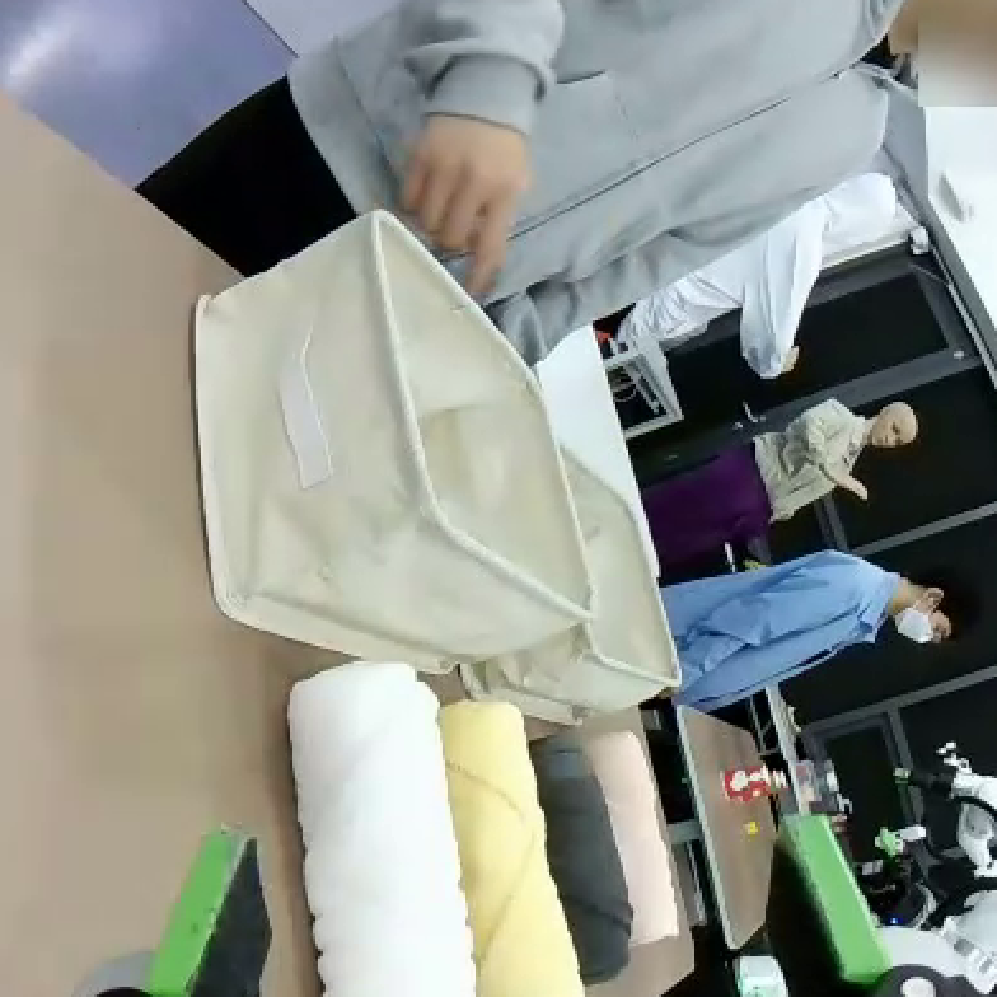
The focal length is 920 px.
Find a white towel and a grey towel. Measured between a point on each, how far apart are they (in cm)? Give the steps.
White towel: at (367, 749), depth ≈ 47.9 cm
Grey towel: at (583, 850), depth ≈ 72.6 cm
Offset in the image plane ≈ 18.7 cm
Depth offset = 72.6 − 47.9 = 24.7 cm
Distance = √(offset in the image plane² + depth offset²) = √(18.7² + 24.7²) = 31.0 cm
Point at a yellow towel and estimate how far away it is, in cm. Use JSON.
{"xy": [520, 932], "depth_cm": 57.2}
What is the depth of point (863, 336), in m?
4.59
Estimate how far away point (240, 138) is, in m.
0.83
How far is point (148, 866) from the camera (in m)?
0.38
